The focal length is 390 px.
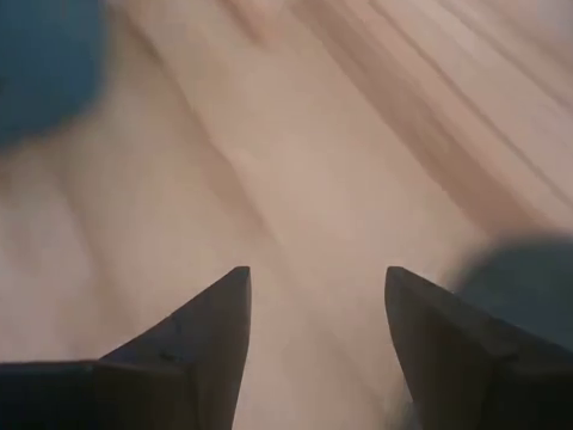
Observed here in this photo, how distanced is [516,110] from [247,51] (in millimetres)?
212

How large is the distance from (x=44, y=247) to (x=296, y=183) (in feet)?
0.766

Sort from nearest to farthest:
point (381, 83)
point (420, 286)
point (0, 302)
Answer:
point (420, 286) < point (381, 83) < point (0, 302)

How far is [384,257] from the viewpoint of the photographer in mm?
254

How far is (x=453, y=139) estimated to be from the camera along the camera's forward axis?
0.262 metres

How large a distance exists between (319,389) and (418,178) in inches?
6.01

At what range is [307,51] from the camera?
12.33 inches

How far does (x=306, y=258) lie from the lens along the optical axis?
10.57 inches

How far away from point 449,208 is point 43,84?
1.190ft

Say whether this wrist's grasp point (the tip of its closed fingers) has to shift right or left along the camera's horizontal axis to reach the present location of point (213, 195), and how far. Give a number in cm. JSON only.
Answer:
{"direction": "left", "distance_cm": 6.8}

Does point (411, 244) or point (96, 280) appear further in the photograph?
point (96, 280)

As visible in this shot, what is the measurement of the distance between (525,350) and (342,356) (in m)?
0.196

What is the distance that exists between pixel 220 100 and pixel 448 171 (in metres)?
0.189

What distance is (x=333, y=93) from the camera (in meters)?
0.297

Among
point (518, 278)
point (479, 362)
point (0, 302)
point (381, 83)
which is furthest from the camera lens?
point (0, 302)

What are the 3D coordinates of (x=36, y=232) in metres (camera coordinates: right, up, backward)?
(-0.226, -0.016, -0.347)

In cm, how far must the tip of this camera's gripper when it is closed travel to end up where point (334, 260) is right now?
15.5

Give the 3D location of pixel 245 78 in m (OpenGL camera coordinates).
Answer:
(-0.034, 0.114, -0.324)

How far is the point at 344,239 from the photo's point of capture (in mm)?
265

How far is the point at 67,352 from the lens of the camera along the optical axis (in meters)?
0.304

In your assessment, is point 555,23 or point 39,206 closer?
point 555,23

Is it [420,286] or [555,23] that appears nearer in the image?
[420,286]

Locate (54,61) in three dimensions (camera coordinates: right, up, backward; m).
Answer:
(-0.211, 0.139, -0.349)

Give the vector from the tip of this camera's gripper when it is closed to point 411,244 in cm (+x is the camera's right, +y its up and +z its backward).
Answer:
(7.1, 0.0, -14.2)

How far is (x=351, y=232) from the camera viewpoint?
26.4 centimetres

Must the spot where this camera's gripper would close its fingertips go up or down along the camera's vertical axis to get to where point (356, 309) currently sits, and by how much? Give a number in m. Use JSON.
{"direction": "down", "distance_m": 0.042}

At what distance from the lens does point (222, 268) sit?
28.4 centimetres
